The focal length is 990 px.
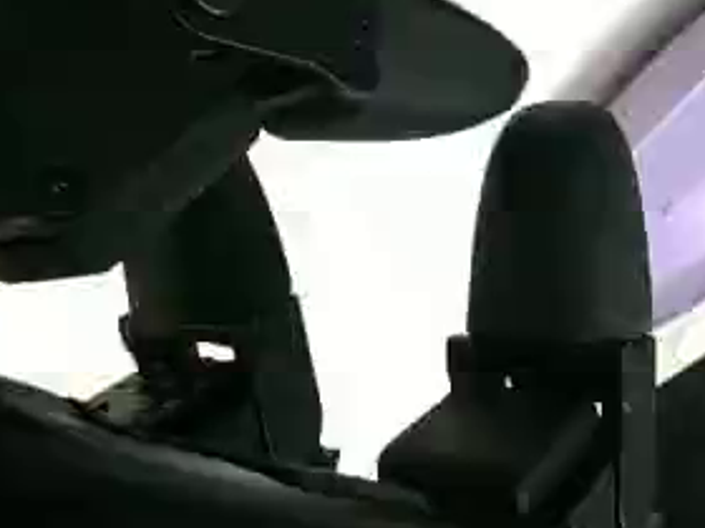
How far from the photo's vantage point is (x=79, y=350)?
247mm

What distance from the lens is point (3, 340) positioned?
0.230 metres

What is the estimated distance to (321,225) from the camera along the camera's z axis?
0.849ft

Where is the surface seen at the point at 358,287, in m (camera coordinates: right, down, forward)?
(0.003, 0.007, 0.295)

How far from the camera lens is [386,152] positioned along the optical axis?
0.813ft

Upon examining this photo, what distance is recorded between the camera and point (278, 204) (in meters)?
0.243

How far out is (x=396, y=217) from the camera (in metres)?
0.275

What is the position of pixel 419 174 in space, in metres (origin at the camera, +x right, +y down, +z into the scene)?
(0.018, -0.024, 0.264)

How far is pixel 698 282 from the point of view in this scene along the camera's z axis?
40.8cm

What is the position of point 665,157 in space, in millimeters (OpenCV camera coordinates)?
(108, -37, 331)

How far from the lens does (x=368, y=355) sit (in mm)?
334

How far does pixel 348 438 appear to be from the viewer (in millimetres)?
388
